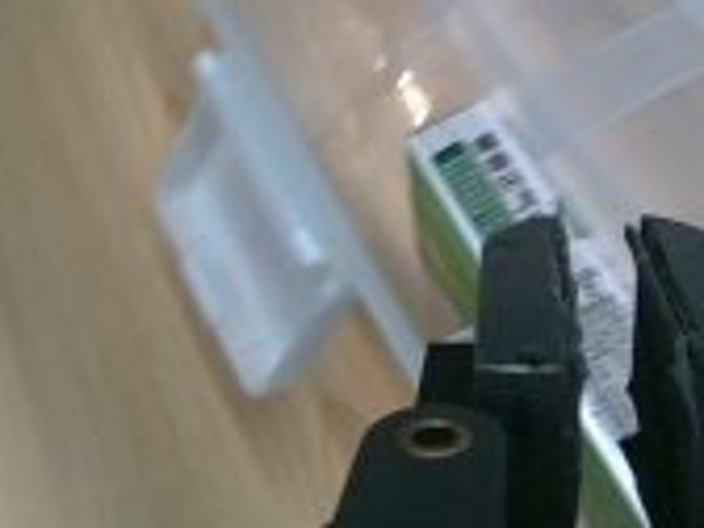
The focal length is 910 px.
> Find a green box. Give the pixel, then the depth in m. It may not be in the frame, in which case answer "absent".
column 475, row 182, 0.201 m
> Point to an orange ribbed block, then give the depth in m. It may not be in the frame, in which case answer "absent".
absent
